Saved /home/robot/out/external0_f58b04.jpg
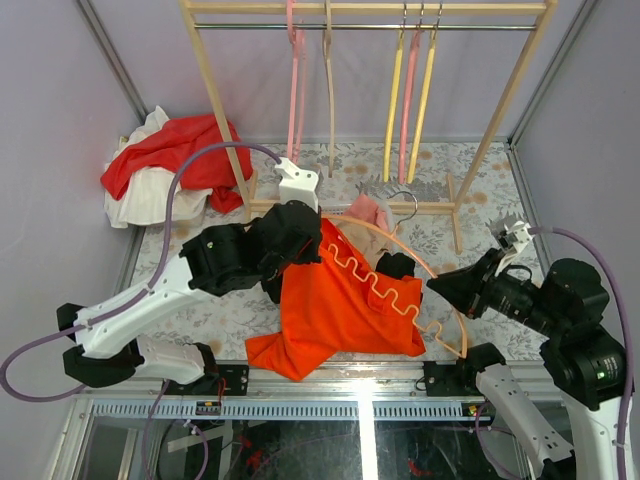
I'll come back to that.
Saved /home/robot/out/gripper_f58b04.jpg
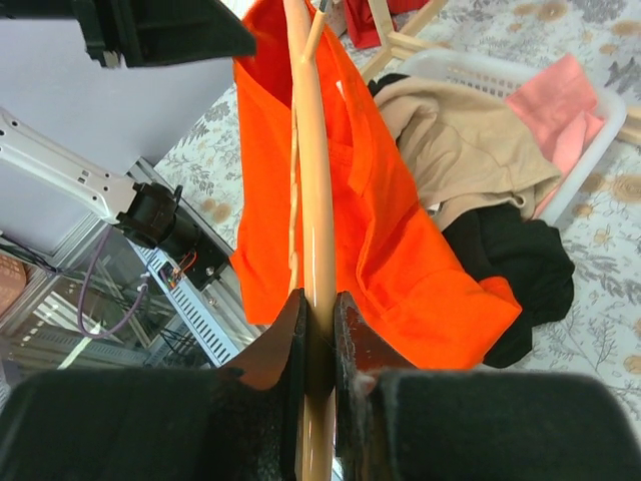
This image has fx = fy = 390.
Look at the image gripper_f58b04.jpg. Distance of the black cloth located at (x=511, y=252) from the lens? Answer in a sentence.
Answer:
The depth is 331 millimeters.
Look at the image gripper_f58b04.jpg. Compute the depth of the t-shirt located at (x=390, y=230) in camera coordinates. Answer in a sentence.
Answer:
The camera is 337 millimeters from the t-shirt located at (x=390, y=230).
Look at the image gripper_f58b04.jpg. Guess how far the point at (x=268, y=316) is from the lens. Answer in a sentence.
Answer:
It's 514 millimeters away.
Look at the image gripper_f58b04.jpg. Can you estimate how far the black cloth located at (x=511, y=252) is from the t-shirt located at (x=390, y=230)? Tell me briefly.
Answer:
Approximately 104 millimeters.
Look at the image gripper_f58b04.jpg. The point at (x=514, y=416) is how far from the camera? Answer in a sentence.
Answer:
It's about 31 millimeters away.
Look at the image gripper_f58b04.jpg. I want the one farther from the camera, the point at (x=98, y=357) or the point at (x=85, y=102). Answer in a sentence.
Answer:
My answer is the point at (x=98, y=357).
